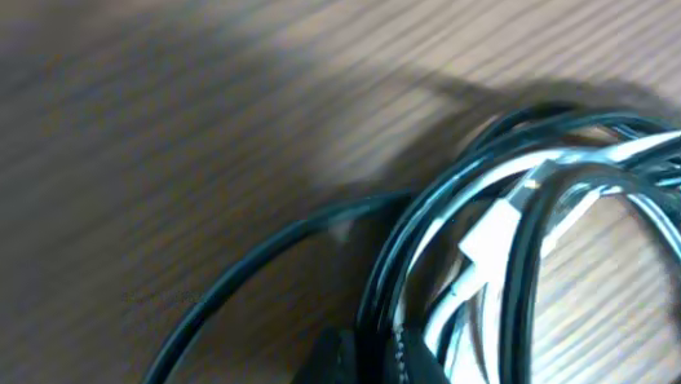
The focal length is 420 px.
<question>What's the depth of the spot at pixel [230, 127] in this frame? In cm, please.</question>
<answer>9.2cm</answer>
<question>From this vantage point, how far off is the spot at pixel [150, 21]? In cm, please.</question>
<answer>8.9cm</answer>
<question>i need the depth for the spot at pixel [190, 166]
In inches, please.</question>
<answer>3.6in</answer>
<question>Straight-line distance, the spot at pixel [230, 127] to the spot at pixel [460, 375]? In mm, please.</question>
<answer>79mm</answer>
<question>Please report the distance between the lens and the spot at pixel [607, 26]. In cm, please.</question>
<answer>11.0cm</answer>
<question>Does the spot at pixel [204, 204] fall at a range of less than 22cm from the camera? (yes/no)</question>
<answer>yes</answer>
